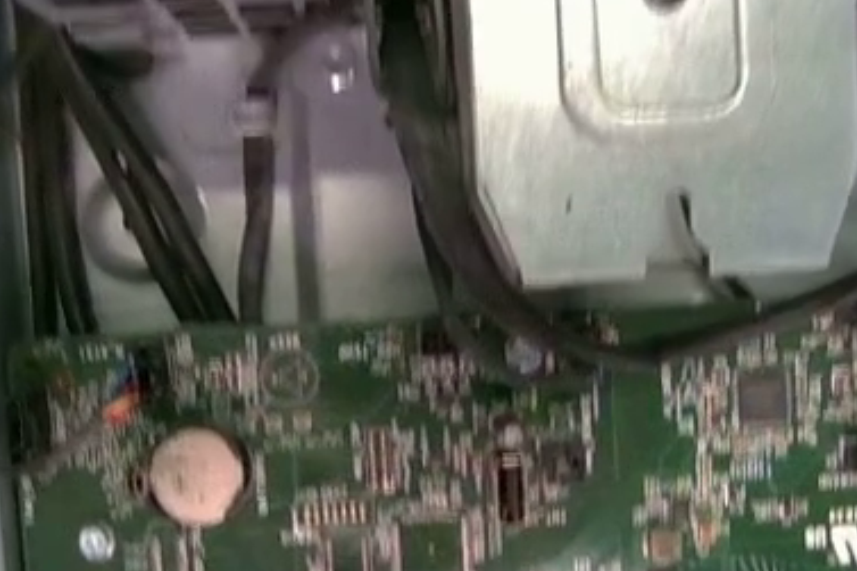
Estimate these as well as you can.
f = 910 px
**camera to the bare metal drive cage at <662, 35> distance pls
Report lengths in centimetres.**
11.0 centimeters.

**Quick check: width of the coin battery at <192, 476> in centimetres?**
2.0 centimeters.

**What's the z-distance of the coin battery at <192, 476> from the camera in centimetres?**
18.9 centimeters.

